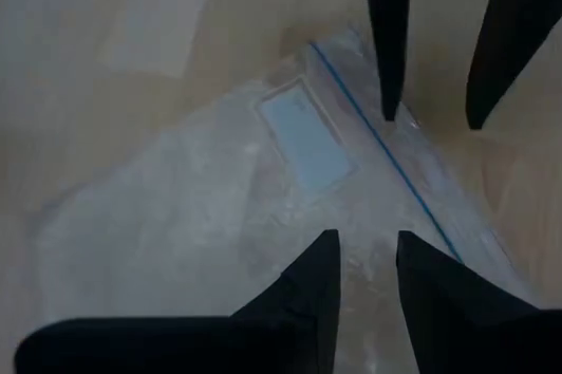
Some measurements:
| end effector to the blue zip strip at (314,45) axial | 0.072 meters |
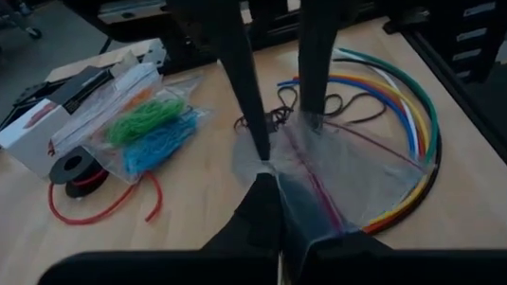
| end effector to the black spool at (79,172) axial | 0.253 meters |
